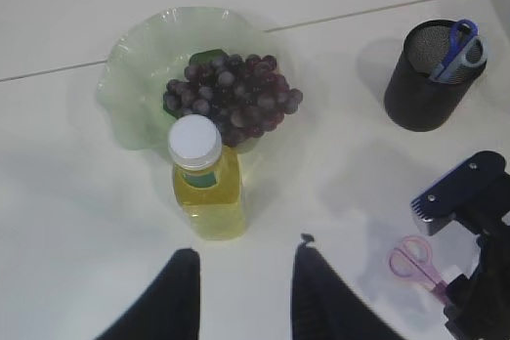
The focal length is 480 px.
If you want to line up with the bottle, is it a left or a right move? left
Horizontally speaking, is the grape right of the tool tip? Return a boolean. false
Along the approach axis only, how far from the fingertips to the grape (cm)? 42.9
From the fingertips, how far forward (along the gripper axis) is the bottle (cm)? 26.8
